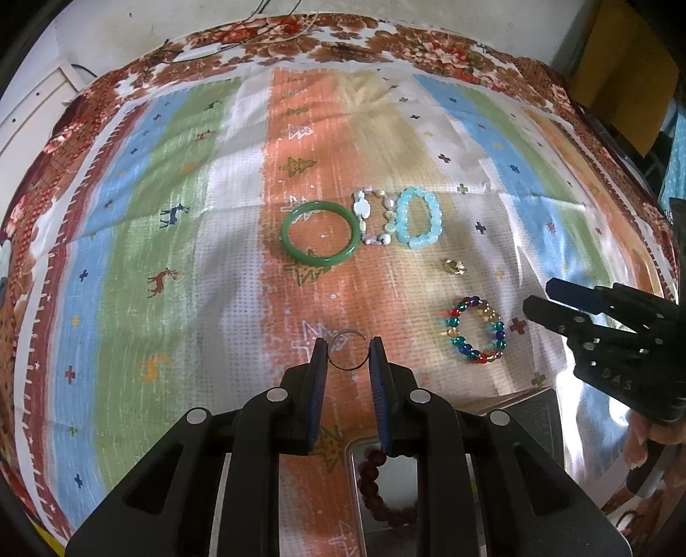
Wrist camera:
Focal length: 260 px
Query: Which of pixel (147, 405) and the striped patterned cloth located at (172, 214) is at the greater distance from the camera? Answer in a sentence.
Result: Of pixel (147, 405) and the striped patterned cloth located at (172, 214), the one farther from the camera is the striped patterned cloth located at (172, 214).
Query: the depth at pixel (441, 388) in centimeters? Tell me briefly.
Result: From the lens, pixel (441, 388) is about 18.8 cm away.
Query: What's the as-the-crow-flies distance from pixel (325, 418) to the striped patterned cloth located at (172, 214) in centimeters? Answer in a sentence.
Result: The distance from pixel (325, 418) to the striped patterned cloth located at (172, 214) is 25.0 cm.
